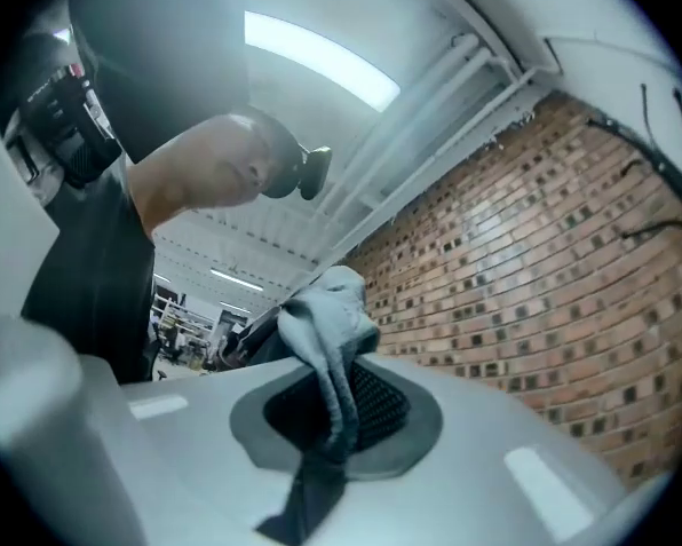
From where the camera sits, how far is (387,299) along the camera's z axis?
3.655 ft

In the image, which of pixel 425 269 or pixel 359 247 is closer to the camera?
pixel 425 269

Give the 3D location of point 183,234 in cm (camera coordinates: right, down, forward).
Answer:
(-327.4, -78.4, 281.2)

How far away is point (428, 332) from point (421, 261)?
41.7 centimetres

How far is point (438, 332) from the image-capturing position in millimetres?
720

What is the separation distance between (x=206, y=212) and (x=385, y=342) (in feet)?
10.050

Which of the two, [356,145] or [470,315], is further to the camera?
[356,145]

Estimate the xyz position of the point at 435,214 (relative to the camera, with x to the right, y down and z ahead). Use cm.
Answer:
(60.3, -37.0, 98.6)

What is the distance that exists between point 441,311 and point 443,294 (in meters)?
0.086

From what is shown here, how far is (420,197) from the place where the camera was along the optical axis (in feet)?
3.829

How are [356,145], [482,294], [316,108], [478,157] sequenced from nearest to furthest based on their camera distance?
[482,294] → [478,157] → [316,108] → [356,145]

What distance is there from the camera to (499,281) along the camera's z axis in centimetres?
55.4

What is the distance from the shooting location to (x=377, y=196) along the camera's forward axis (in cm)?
165.5

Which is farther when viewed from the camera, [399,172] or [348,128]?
[399,172]

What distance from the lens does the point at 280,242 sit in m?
2.740

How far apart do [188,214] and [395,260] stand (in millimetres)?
3194

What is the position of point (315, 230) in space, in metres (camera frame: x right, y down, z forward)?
(-0.366, -0.599, 2.385)

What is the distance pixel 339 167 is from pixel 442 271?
4.402 ft

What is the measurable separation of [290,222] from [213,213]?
131.7 centimetres

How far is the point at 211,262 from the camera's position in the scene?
142.74 inches

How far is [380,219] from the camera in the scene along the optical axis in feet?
4.948

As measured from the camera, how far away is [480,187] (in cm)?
73.4

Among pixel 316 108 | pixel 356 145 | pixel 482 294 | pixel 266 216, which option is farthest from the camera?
pixel 266 216
